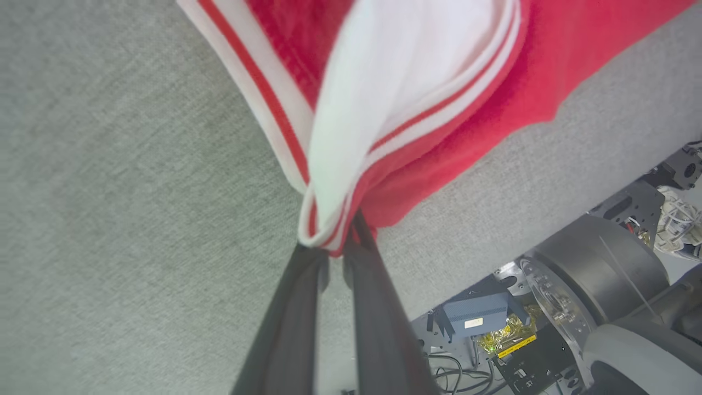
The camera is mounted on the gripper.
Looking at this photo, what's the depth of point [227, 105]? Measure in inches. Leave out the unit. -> 3.7
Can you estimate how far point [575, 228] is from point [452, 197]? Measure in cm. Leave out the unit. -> 36.3
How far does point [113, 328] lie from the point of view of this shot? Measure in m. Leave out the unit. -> 0.125
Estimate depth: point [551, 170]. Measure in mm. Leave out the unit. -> 133
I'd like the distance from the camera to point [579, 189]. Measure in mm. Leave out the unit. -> 145
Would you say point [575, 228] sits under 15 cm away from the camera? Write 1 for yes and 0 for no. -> 0
